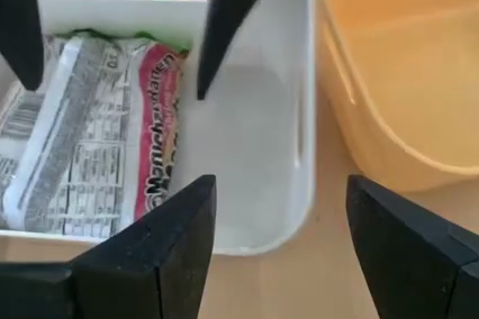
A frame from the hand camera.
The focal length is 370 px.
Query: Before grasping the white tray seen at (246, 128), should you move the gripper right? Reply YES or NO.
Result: NO.
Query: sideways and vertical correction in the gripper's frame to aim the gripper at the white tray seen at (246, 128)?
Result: Go 0.4 in to the left and 1.0 in down.
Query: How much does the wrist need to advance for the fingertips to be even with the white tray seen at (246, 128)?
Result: About 4.7 in along the axis.
